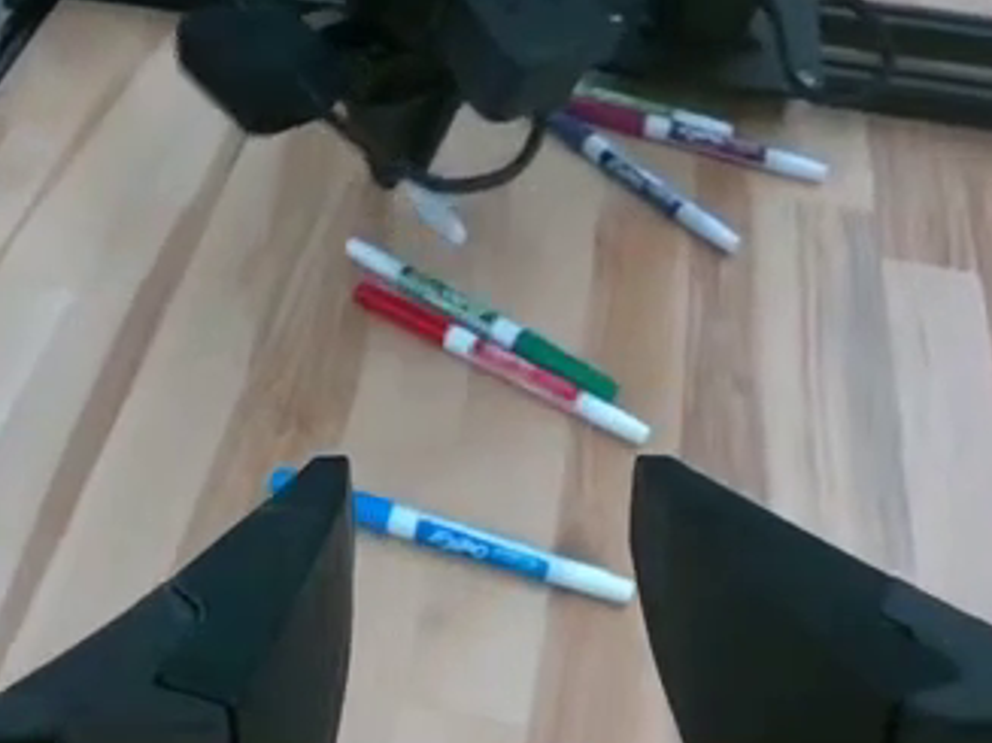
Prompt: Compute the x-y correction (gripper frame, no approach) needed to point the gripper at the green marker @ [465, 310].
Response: right by 19 mm and down by 90 mm

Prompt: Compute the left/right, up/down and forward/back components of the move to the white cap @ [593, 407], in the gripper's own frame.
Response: right by 68 mm, down by 116 mm and forward by 261 mm

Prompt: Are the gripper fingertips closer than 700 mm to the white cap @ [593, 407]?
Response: yes

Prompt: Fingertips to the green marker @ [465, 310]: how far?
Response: approximately 317 mm

